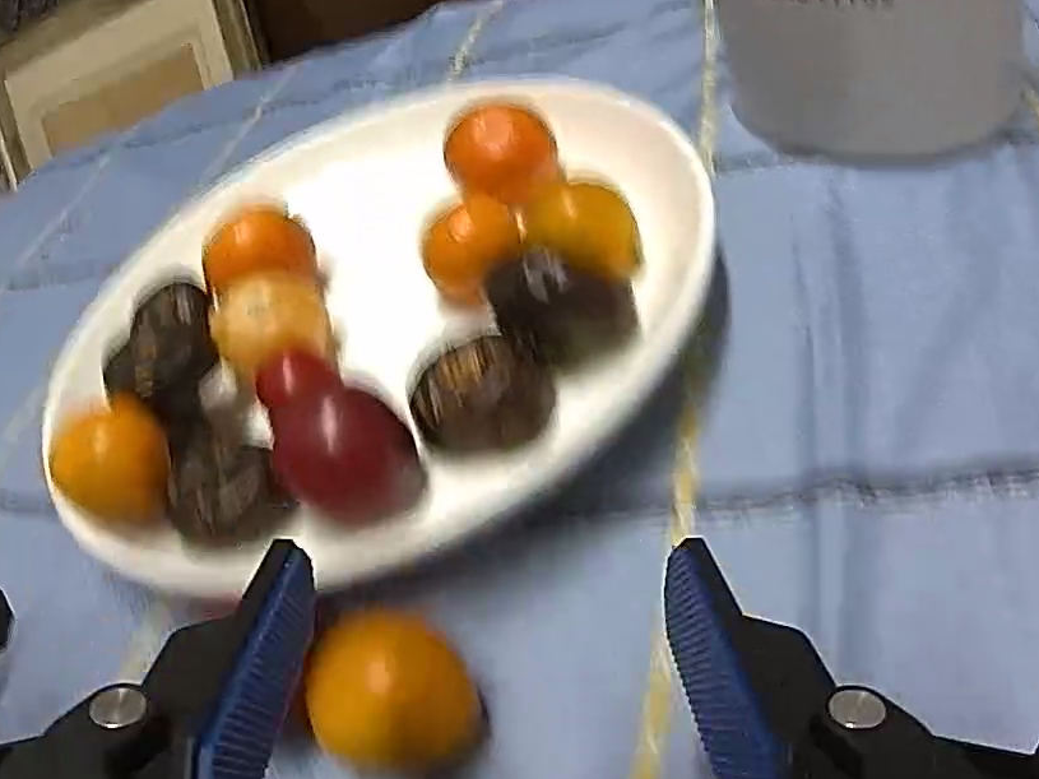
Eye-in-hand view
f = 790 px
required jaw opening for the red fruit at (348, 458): 4 cm.
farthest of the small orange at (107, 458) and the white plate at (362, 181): The white plate.
